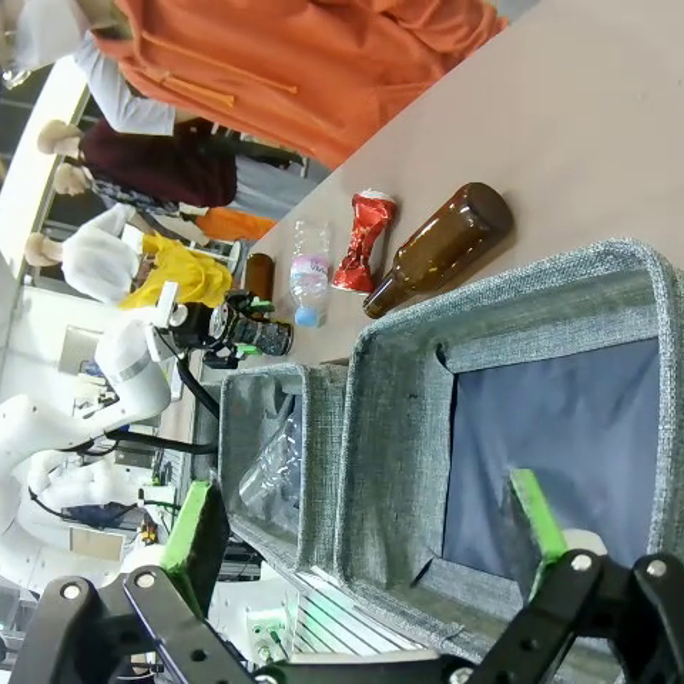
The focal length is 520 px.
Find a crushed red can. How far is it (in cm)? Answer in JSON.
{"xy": [362, 240], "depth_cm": 59.3}
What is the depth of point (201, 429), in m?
1.041
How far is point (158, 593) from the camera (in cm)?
8.8
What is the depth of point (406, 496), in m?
0.445
